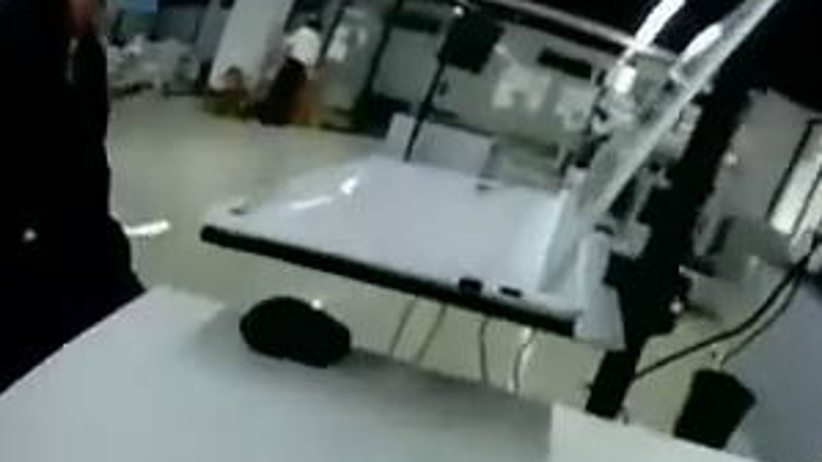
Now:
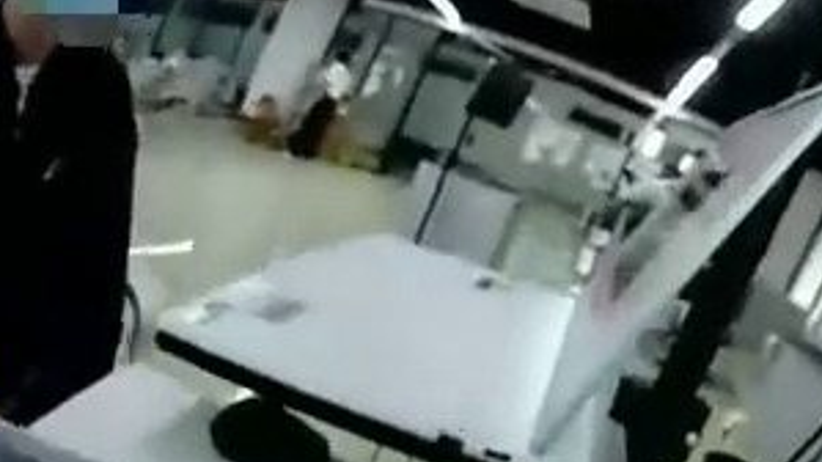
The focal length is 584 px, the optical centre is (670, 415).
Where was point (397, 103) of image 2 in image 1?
[364, 62]
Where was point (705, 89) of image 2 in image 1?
[673, 24]
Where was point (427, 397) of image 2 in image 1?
[445, 256]
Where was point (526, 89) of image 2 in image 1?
[495, 35]
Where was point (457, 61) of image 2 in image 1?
[422, 15]
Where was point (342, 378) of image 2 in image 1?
[369, 247]
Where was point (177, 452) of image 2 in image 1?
[208, 353]
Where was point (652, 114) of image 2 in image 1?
[623, 51]
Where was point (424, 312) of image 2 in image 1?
[431, 206]
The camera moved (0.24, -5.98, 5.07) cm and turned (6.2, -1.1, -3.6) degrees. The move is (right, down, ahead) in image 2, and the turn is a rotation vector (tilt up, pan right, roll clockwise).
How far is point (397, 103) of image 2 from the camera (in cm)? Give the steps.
Match in image 1: (364, 62)
Lens distortion: too large to triangulate
Estimated depth ≈ 463.0 cm
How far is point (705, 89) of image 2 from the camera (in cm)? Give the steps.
Match in image 1: (673, 24)
Lens distortion: too large to triangulate
Estimated depth ≈ 476.1 cm
